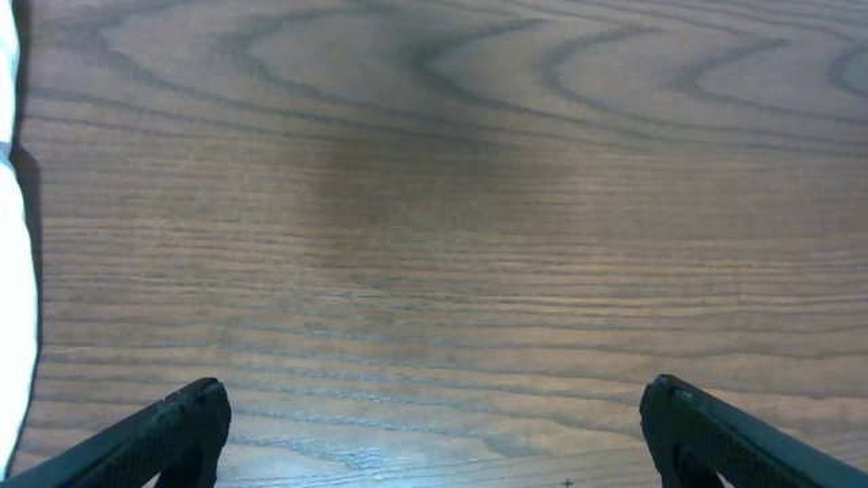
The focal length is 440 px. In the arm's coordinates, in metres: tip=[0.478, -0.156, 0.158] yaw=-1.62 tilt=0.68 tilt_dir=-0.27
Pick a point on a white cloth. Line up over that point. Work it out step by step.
White cloth: at (16, 259)
Where the gripper would land: (385, 361)
Gap right in the picture ≈ -0.191 m
Gap up in the picture ≈ 0.050 m
Picture right, in the arm's axes = (cos(yaw), sin(yaw)) = (cos(-1.62), sin(-1.62)) = (-0.049, -0.999)
Picture up, in the arm's axes = (-sin(yaw), cos(yaw)) = (0.999, -0.049)
Move = gap right · picture right + gap up · picture up = -0.191 · (-0.049, -0.999) + 0.050 · (0.999, -0.049) = (0.059, 0.188) m
Target = tip + move = (0.478, -0.156) + (0.059, 0.188) = (0.537, 0.032) m
Distance to move = √(0.059² + 0.188²) = 0.197 m
Lined up to begin with (within 0.02 m)? 0.197 ≥ 0.02, so no
